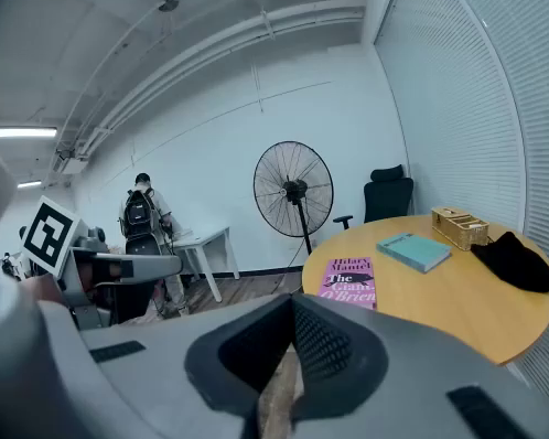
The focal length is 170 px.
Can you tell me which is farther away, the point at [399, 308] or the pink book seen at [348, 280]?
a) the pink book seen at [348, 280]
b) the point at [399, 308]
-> a)
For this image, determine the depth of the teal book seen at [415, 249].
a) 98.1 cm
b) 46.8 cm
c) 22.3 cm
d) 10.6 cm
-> b)
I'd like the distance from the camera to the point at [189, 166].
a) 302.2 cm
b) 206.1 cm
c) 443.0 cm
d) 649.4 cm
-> b)
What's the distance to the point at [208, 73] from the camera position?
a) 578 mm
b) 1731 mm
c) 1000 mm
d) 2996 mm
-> b)
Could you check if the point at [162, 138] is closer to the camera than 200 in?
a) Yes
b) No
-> a)
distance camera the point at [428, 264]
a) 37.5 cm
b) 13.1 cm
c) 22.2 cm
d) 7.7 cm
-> a)
